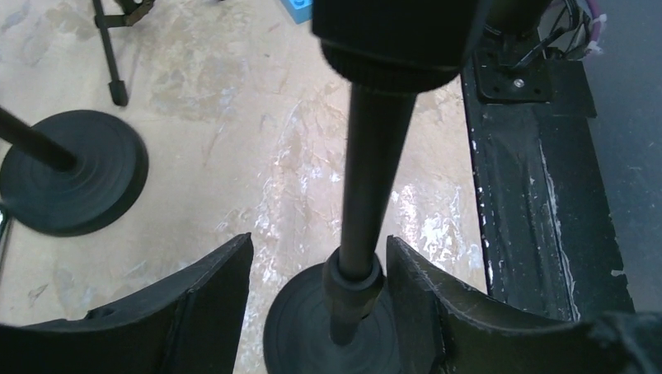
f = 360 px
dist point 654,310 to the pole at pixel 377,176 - 322 millimeters.
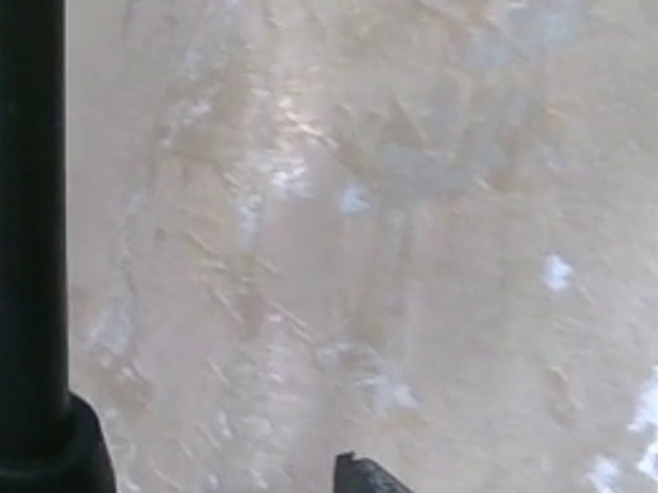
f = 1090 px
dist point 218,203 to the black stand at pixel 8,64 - 186 millimeters.
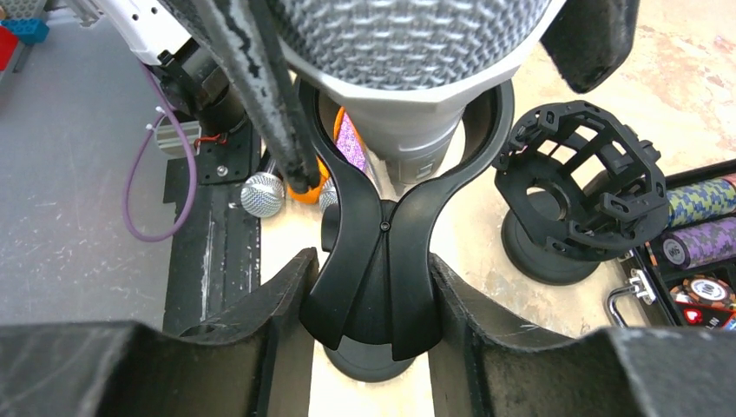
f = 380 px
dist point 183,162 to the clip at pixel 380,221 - 479 millimeters.
